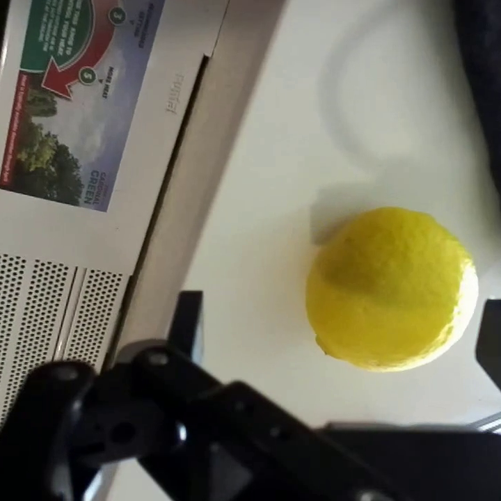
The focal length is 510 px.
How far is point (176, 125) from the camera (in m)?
0.372
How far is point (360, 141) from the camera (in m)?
0.223
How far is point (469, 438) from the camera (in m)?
0.096
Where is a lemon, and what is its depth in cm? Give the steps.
Position in the image: (390, 284)
Opposite edges: (326, 353), (452, 234)
Size in pixels = sqrt((452 - 326)^2 + (353 - 234)^2) = 173 px
Actual size: about 7.1 cm
Depth = focal length * actual size / size in pixels = 510 * 7.1 / 173 = 20.9 cm
